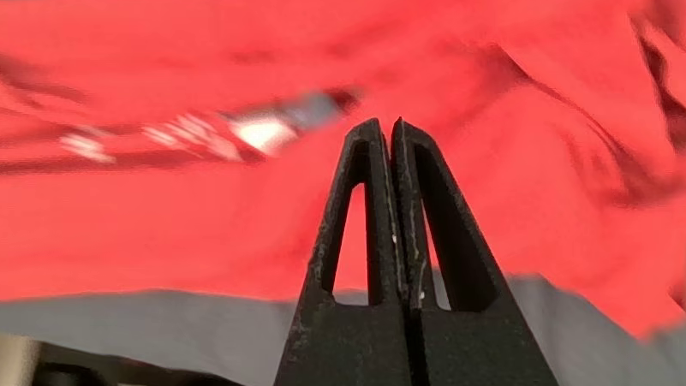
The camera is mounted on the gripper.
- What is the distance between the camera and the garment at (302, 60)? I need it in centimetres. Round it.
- Looks like 26 centimetres.
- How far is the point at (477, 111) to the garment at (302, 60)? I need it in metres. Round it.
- Just about 0.08 metres.
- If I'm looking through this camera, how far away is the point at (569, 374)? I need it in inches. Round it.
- Maybe 11 inches.
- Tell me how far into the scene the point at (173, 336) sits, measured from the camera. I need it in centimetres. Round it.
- Looks like 32 centimetres.
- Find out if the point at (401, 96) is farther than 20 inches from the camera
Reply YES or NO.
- NO
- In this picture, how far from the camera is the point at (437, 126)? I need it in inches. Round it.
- I'd estimate 10 inches.
